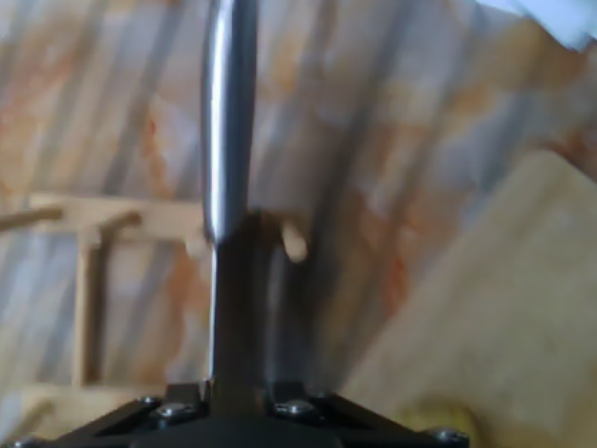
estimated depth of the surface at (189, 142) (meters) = 0.361
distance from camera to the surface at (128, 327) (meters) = 0.371
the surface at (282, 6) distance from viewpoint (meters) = 0.355
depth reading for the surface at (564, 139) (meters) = 0.372
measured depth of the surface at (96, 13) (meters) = 0.350
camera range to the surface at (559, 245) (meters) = 0.362
